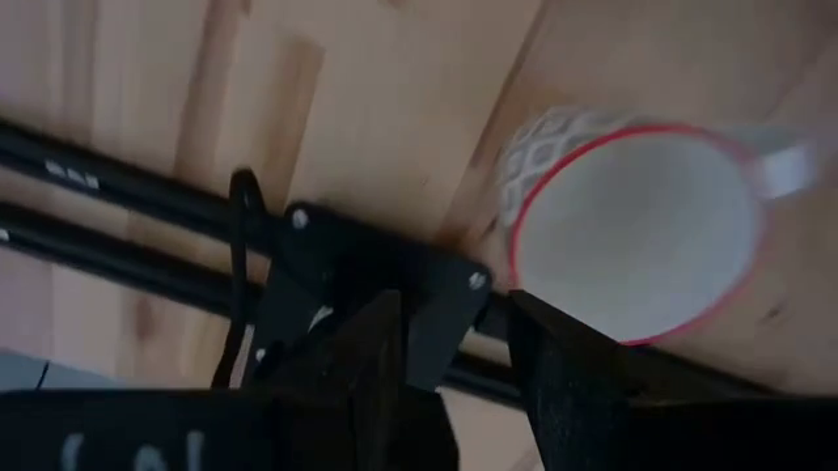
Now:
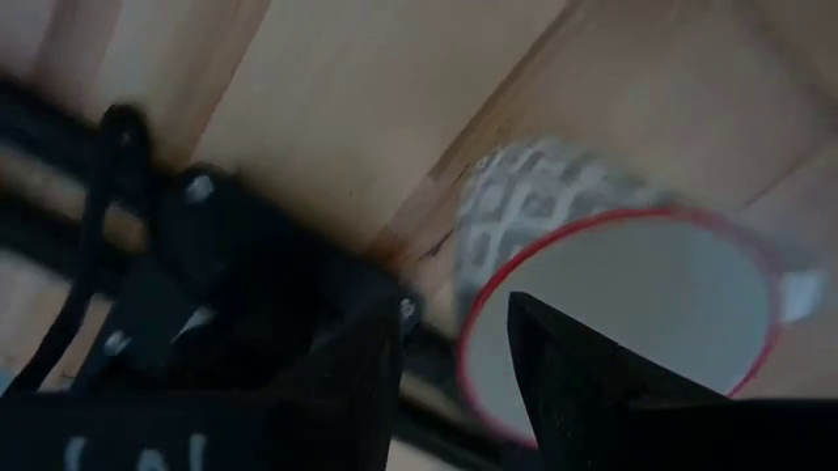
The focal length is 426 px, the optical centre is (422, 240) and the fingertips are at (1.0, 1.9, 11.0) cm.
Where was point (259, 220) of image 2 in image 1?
[347, 234]
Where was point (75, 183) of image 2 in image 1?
[223, 243]
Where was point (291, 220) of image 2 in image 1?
[371, 228]
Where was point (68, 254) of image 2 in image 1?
[226, 296]
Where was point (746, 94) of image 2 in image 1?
[727, 29]
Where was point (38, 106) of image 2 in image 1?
[185, 191]
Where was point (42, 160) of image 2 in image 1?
[202, 232]
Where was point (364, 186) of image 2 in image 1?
[422, 187]
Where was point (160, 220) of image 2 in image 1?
[280, 254]
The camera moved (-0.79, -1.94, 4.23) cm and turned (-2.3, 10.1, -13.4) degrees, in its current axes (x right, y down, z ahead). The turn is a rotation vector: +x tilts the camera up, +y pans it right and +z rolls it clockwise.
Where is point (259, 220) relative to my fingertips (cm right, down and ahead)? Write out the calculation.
In image 1: (347, 234)
Lens distortion: small
Corrected for the turn = (347, 234) rotated by (2.3, -10.1, 13.4) degrees = (272, 189)
Shift in y = 189 - 220 = -31 px
Pixels from centre = 189 - 240 = -51 px
Depth = (focal length · move down - pixels from centre · move ahead) / shift = (426 · (-1.94) - (-51) · 4.23) / (-31) = (-826.44 - (-215.73)) / (-31) = -610.71 / (-31) = 19.7 cm
Right of the camera = (x - centre x) · depth / focal length = (259 - 422) · 19.7 / 426 = -7.5 cm
Down from the camera = (y - centre y) · depth / focal length = (220 - 240) · 19.7 / 426 = -0.9 cm
From the fingertips = (right, down, depth) - fingertips = (-7.5, -0.9, 19.7) - (1.0, 1.9, 11.0) = (-8.5, -2.8, 8.7) cm
Would closing now pinch that exact spot? no
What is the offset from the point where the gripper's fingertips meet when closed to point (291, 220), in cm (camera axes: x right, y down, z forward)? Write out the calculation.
In image 1: (371, 228)
Lens distortion: small
Corrected for the turn = (371, 228) rotated by (2.3, -10.1, 13.4) degrees = (299, 189)
Shift in y = 189 - 220 = -31 px
Pixels from centre = 189 - 240 = -51 px
Depth = (focal length · move down - pixels from centre · move ahead) / shift = (426 · (-1.94) - (-51) · 4.23) / (-31) = (-826.44 - (-215.73)) / (-31) = -610.71 / (-31) = 19.7 cm
Right of the camera = (x - centre x) · depth / focal length = (291 - 422) · 19.7 / 426 = -6.1 cm
Down from the camera = (y - centre y) · depth / focal length = (220 - 240) · 19.7 / 426 = -0.9 cm
From the fingertips = (right, down, depth) - fingertips = (-6.1, -0.9, 19.7) - (1.0, 1.9, 11.0) = (-7.1, -2.8, 8.7) cm
Would closing now pinch that exact spot? no
